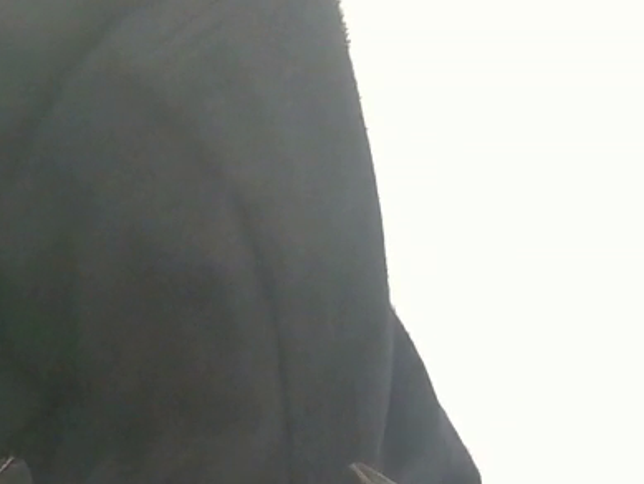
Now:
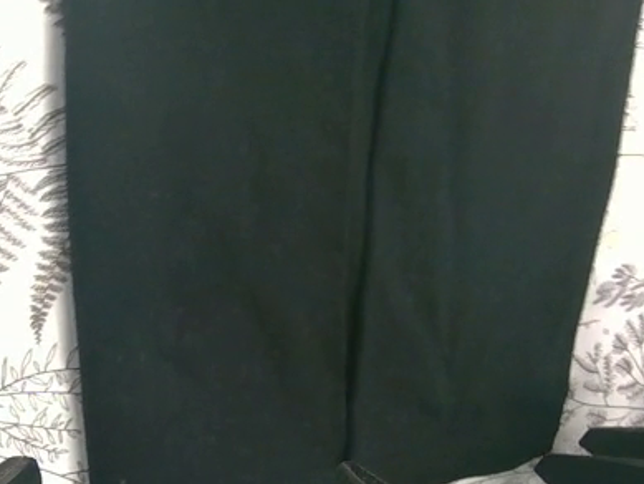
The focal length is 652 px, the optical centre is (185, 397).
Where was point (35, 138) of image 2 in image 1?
out of view
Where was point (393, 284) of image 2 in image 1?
out of view
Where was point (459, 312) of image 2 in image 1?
out of view
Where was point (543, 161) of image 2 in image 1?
out of view
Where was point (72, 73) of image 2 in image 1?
out of view
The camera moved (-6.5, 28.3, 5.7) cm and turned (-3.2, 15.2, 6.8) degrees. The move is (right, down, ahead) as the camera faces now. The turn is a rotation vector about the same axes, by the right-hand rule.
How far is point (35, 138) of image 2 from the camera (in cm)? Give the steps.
In image 1: out of view, so can't triangulate
Estimated depth ≈ 18.7 cm
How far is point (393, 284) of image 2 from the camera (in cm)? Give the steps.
In image 1: out of view, so can't triangulate
Estimated depth ≈ 25.6 cm
